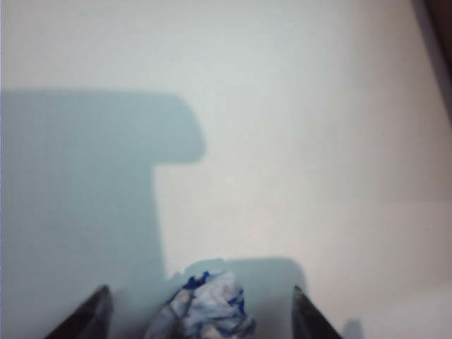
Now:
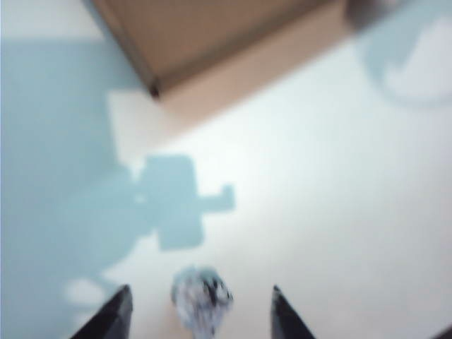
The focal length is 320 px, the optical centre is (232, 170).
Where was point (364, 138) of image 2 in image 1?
out of view
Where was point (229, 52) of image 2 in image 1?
out of view
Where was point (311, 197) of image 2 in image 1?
out of view
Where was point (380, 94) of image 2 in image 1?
out of view
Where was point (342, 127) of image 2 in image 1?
out of view
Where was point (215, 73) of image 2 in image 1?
out of view
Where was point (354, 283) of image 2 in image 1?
out of view
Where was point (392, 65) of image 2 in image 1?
out of view
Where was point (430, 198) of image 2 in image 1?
out of view
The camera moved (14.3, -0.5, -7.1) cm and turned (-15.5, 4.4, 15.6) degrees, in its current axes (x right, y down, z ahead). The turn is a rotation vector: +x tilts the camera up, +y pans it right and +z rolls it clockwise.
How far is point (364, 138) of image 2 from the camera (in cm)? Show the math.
In image 1: out of view, so can't triangulate
Estimated depth: about 24.8 cm
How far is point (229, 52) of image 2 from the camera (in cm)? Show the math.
In image 1: out of view, so can't triangulate
Estimated depth: about 21.8 cm
